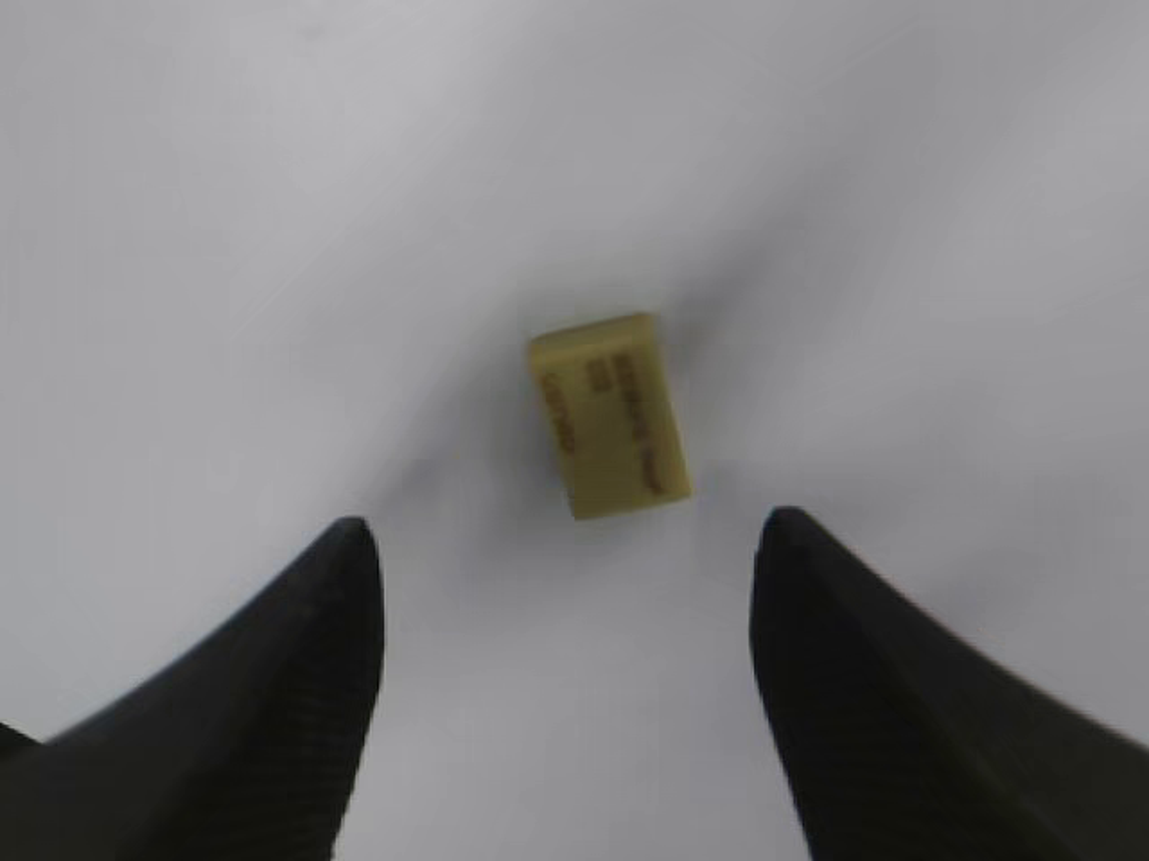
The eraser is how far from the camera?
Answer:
5.4 in from the camera.
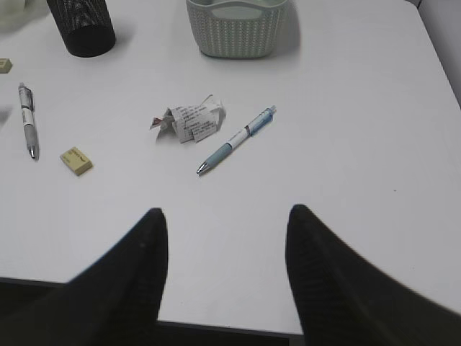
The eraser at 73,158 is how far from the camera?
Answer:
16.0 in from the camera.
